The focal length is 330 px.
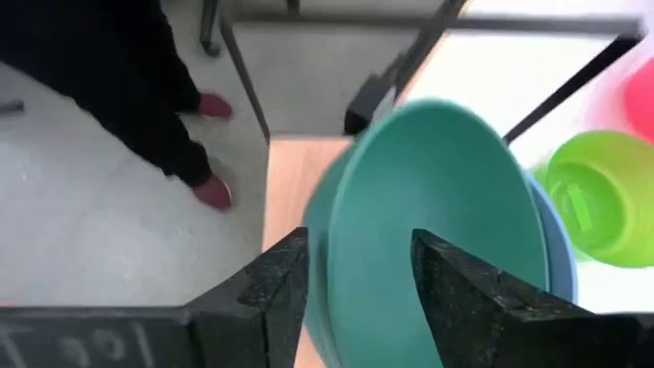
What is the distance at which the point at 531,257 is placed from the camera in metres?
0.182

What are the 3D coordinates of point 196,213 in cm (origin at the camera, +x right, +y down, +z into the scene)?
(-46.2, 9.6, 114.6)

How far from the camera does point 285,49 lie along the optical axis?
131.1 centimetres

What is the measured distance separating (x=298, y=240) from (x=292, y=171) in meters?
0.182

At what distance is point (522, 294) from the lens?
62 millimetres

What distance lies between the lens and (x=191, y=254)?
1.110 metres

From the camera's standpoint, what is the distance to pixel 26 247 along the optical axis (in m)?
1.118

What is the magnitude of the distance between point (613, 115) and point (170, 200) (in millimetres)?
1191

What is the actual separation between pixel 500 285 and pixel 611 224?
33.3 cm

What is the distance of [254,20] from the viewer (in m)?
0.156

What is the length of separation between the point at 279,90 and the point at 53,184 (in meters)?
0.885

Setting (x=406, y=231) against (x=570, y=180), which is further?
(x=570, y=180)

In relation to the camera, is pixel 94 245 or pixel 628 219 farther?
pixel 94 245

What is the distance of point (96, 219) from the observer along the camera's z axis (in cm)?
114.3

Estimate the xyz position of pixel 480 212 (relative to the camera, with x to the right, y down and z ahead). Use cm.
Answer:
(9.1, 1.6, 19.8)

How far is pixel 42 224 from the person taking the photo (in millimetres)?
1139

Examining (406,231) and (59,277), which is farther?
(59,277)

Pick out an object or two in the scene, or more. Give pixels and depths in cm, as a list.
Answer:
- slate blue plastic bowl (548,245): 18.7 cm
